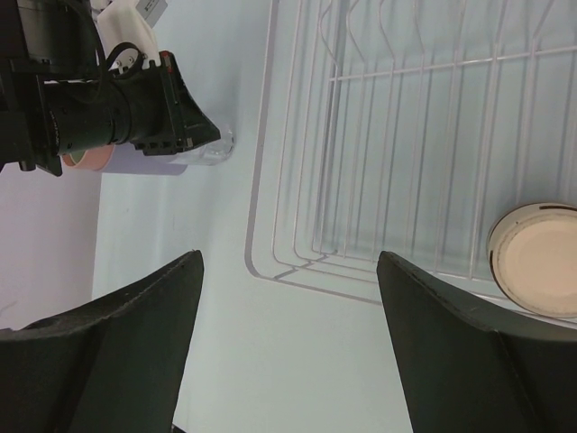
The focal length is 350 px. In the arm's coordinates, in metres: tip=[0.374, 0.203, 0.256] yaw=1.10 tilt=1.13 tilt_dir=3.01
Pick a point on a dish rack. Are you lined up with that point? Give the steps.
Dish rack: at (417, 119)
Spot straight below the gripper: (433, 260)
Error right in the picture ≈ -0.007 m
Error up in the picture ≈ 0.141 m
Picture right, in the arm's axes = (cos(yaw), sin(yaw)) = (cos(1.10), sin(1.10)) = (0.454, 0.891)
Picture up, in the arm's axes = (-sin(yaw), cos(yaw)) = (-0.891, 0.454)
Move = error right * picture right + error up * picture up = -0.007 * (0.454, 0.891) + 0.141 * (-0.891, 0.454) = (-0.129, 0.058) m
Goal = tip + move = (0.374, 0.203) + (-0.129, 0.058) = (0.245, 0.261) m
Length of the move = sqrt((-0.129)^2 + 0.058^2) = 0.141 m
Lined up (within 0.02 m)? 0.141 >= 0.02, so no
